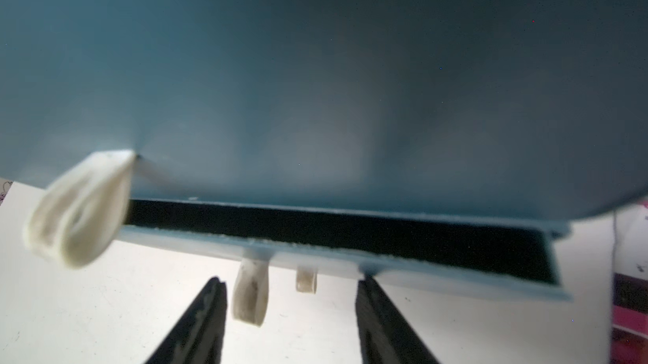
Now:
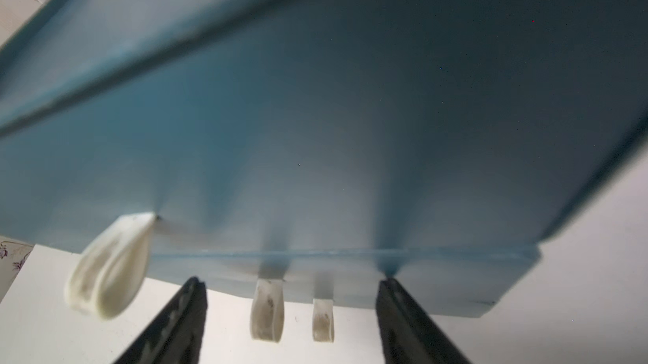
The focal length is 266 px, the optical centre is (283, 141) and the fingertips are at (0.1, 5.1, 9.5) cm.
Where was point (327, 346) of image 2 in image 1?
[310, 297]
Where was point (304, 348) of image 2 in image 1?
[287, 301]
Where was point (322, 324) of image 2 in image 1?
[305, 276]
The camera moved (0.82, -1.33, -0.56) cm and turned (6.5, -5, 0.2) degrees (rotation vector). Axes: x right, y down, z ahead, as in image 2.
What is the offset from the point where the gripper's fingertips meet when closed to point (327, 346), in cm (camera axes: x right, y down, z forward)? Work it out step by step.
Match in image 1: (310, 297)
Lens distortion: small, but non-square pixels can throw off triangulation
Depth ≈ 19.4 cm
Right of the camera ≈ 3.2 cm
Down from the camera ≈ 14.0 cm
Offset = (right, down, depth) - fingertips = (3.2, 14.0, 19.4) - (0.1, 5.1, 9.5) = (3.1, 8.9, 9.9) cm
Between the fingers? no
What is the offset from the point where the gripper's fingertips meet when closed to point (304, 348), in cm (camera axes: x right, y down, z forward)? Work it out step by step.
Match in image 1: (287, 301)
Lens distortion: small, but non-square pixels can throw off triangulation
Depth ≈ 19.9 cm
Right of the camera ≈ 1.5 cm
Down from the camera ≈ 14.5 cm
Offset = (right, down, depth) - fingertips = (1.5, 14.5, 19.9) - (0.1, 5.1, 9.5) = (1.4, 9.4, 10.4) cm
Between the fingers? no
